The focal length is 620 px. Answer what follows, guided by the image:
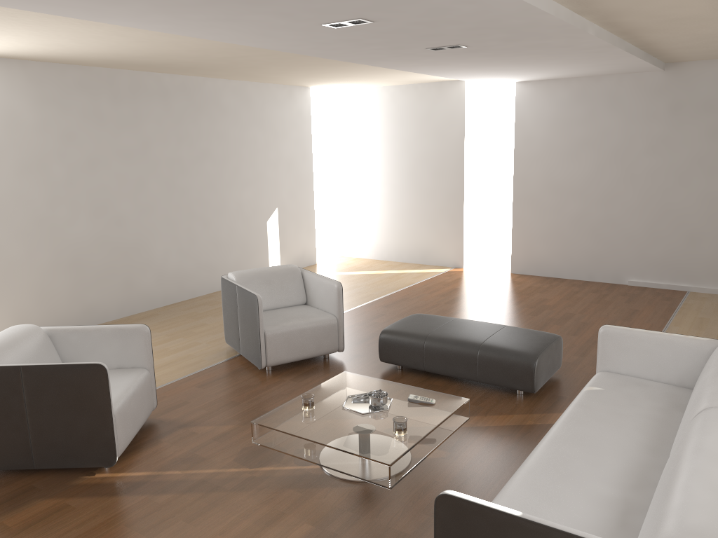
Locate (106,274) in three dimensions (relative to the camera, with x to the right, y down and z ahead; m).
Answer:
(-2.63, 0.06, 6.50)

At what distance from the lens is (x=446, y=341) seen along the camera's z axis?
464 centimetres

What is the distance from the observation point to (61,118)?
19.5 ft

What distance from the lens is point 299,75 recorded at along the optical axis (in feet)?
24.2

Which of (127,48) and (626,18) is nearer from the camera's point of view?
(626,18)

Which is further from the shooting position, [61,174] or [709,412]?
[61,174]

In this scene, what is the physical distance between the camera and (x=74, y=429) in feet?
11.2

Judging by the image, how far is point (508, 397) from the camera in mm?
4401

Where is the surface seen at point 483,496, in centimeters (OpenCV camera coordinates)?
(64, 117, 319)

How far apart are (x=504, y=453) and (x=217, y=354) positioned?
2806 mm

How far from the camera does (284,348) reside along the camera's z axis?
16.3 feet

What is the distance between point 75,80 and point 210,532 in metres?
4.80

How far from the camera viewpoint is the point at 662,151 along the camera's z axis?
283 inches

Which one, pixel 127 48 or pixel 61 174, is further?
pixel 61 174

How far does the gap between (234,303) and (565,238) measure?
4.65 m

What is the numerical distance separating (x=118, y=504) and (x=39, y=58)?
13.7 ft

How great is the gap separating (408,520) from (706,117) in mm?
6023

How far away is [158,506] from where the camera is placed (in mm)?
3162

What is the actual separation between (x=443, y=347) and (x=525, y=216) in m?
4.12

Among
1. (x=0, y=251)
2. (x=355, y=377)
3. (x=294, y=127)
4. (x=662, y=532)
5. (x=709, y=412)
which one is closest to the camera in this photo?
(x=662, y=532)

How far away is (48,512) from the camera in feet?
10.3

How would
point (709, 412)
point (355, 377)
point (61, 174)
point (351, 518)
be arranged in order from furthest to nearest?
point (61, 174), point (355, 377), point (351, 518), point (709, 412)

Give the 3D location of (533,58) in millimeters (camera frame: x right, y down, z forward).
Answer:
(1590, -1923, 5675)
